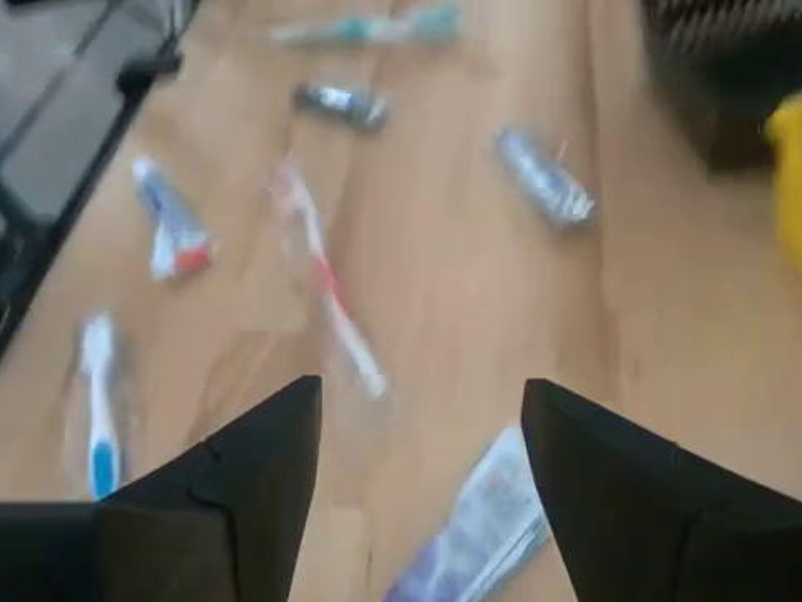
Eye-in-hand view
**Question:** Is the blue-and-white toothbrush at (97,333) positioned less than 4 inches from the arm's fingertips? (yes/no)
**Answer:** no

